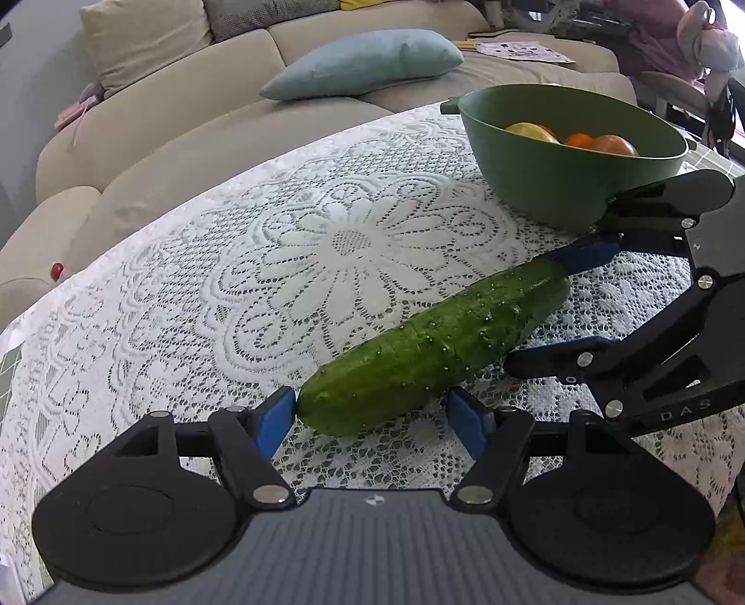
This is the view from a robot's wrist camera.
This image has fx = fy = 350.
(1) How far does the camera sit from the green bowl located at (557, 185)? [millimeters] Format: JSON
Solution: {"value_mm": 185}
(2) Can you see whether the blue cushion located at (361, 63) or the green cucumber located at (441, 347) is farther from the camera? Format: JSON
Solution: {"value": "blue cushion"}
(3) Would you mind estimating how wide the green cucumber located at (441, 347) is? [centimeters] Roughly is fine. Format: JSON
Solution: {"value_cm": 3}
